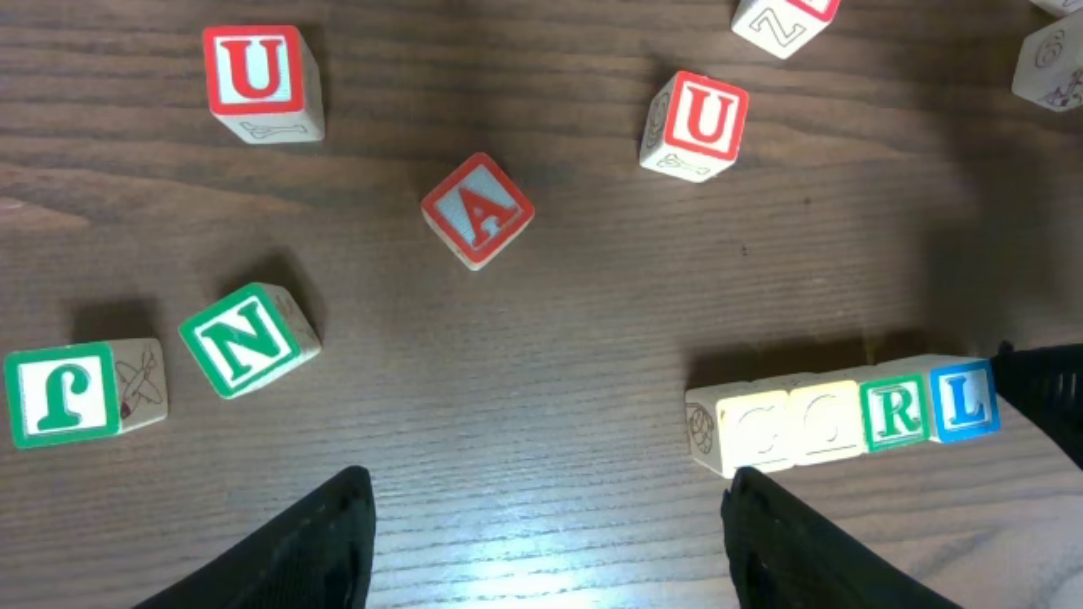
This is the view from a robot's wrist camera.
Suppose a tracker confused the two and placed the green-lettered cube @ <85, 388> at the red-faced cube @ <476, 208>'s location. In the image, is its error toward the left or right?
right

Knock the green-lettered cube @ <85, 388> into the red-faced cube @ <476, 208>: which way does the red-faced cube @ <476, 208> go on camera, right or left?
right

